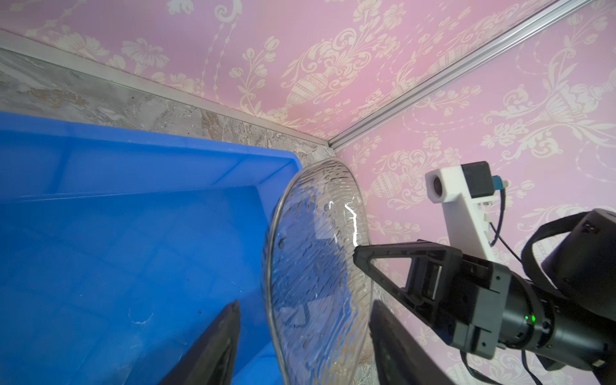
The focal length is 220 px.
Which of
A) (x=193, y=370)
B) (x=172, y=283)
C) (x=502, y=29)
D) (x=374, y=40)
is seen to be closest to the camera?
(x=193, y=370)

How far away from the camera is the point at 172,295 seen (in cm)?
22.4

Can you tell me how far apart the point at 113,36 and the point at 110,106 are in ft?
0.260

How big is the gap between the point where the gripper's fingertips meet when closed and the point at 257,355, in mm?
234

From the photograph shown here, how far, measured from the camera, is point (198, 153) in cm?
21.4

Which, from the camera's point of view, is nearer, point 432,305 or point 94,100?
point 432,305

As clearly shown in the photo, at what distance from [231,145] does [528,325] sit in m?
0.308

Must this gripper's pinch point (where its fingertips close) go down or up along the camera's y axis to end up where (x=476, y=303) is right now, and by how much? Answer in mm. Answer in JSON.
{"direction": "down", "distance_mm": 27}

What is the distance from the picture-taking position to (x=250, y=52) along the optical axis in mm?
340

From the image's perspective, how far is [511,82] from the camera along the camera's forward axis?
0.548 m

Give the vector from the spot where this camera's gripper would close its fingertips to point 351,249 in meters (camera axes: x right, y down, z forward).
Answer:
(0.047, 0.006, 0.125)

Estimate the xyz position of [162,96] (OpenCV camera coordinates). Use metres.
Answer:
(-0.206, -0.124, 0.311)

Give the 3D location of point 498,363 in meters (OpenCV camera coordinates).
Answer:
(0.509, 0.433, 0.570)

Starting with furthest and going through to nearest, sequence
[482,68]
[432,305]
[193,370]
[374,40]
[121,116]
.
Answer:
[482,68] → [374,40] → [121,116] → [432,305] → [193,370]

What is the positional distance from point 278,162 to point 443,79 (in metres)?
0.575

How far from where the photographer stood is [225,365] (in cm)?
8.0

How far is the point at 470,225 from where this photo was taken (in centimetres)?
19.6

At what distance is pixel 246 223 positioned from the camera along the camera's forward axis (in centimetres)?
33.4

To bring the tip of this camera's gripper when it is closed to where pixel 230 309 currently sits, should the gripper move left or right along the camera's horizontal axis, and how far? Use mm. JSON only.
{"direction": "left", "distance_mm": 29}

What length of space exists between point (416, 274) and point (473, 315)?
0.173 feet

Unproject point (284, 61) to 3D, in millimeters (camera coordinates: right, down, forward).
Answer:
(-38, -211, 381)

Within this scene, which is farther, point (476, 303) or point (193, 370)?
point (476, 303)

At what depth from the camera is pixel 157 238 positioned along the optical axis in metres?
0.233

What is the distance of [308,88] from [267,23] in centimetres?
17.5

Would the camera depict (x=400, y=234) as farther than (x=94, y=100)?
Yes

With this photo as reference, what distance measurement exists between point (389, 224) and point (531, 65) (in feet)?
1.692

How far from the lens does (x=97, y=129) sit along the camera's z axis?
0.151 meters
